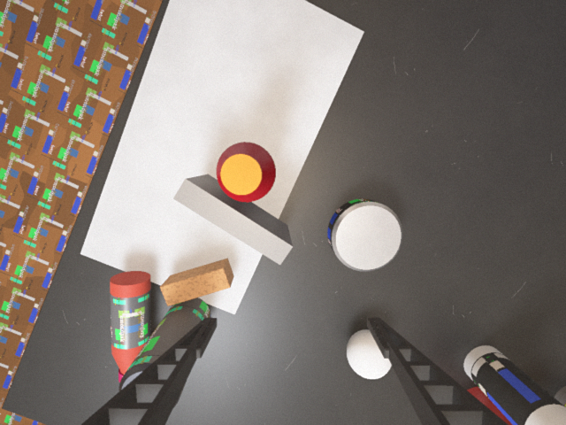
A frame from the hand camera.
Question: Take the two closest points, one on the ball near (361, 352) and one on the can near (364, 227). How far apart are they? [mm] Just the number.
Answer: 84

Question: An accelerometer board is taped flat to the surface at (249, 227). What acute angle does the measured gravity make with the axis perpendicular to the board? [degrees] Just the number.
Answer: 0

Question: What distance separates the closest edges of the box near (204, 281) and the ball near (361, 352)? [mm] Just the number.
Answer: 170

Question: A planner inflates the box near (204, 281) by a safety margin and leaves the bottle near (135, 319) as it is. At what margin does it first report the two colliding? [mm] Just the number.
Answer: 17

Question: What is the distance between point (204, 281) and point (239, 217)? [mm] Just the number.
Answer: 114

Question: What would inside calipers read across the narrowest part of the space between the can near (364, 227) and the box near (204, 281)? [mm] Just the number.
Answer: 129

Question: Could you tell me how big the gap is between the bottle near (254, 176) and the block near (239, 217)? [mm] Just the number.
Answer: 8

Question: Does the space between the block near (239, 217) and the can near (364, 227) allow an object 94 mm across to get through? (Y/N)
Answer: N.

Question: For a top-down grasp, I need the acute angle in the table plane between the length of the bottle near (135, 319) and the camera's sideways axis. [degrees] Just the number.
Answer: 85

